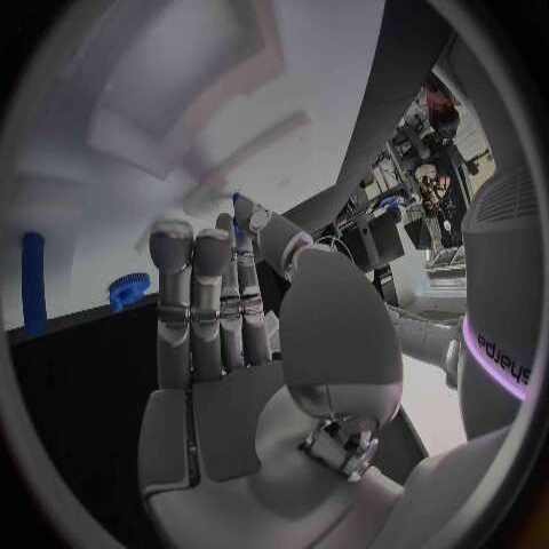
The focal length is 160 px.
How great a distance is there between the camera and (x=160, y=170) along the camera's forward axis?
6.9cm

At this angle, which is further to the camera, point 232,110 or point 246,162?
point 246,162

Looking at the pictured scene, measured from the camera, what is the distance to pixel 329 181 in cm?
20.8

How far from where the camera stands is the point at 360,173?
22.6cm

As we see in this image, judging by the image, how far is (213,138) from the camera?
0.07 metres

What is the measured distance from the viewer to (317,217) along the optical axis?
0.41m

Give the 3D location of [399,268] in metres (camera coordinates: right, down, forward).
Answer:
(2.659, -0.098, 2.502)

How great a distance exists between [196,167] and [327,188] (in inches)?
8.55

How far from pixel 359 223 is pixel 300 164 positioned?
3.661 ft

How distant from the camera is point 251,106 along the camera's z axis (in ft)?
0.21

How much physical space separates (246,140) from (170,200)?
0.07 meters

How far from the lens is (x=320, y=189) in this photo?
221 mm

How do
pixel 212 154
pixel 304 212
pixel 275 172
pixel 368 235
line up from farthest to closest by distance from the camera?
pixel 368 235
pixel 304 212
pixel 275 172
pixel 212 154

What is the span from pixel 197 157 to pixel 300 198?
171 millimetres

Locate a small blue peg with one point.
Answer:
(236, 197)

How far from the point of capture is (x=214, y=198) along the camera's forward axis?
0.12 meters

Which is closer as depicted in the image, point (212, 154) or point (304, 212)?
point (212, 154)

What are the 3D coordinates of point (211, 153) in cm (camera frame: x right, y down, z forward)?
(-3.7, -6.0, 8.0)
